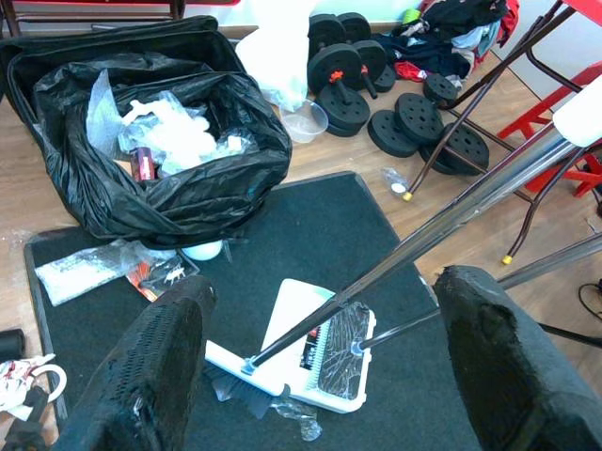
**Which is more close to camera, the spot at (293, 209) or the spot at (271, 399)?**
the spot at (271, 399)

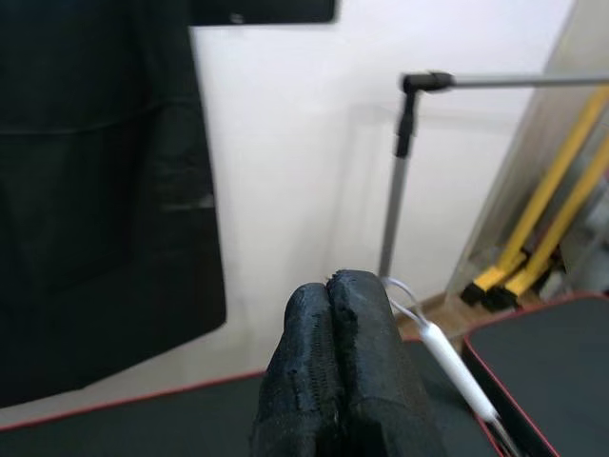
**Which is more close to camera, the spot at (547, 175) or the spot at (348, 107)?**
the spot at (348, 107)

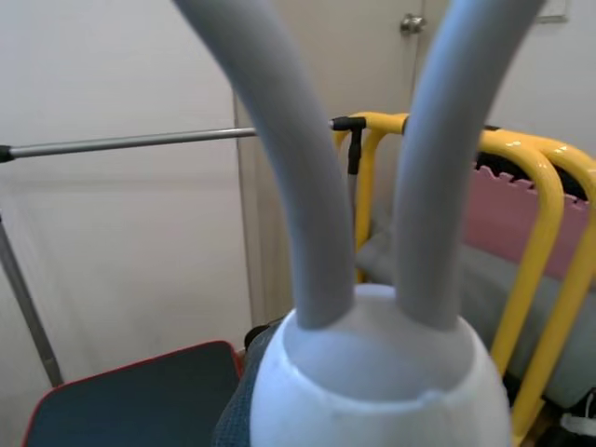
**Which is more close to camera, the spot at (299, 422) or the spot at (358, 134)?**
the spot at (299, 422)

